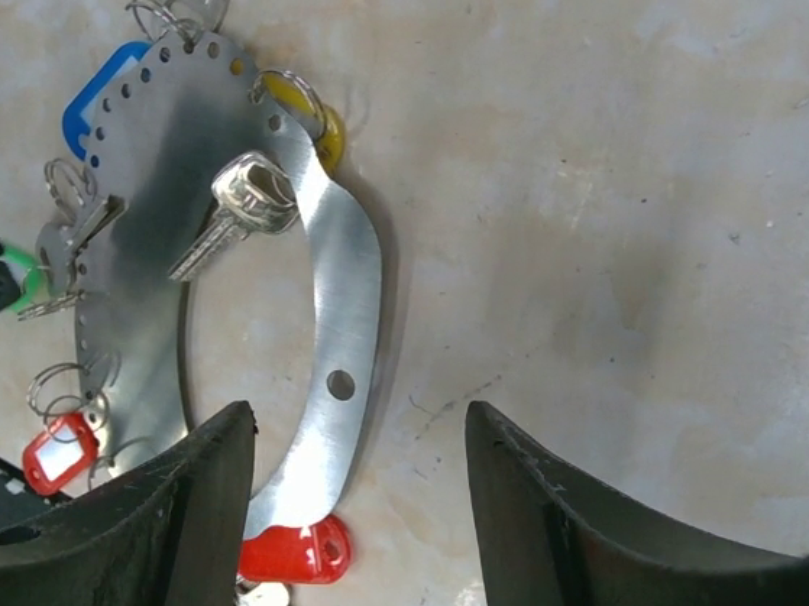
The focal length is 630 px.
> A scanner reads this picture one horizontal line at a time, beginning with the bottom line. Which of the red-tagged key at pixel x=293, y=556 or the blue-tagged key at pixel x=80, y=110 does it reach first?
The red-tagged key
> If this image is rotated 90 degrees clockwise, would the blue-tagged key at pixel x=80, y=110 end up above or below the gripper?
Above
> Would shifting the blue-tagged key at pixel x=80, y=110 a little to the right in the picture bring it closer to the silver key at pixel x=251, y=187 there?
Yes
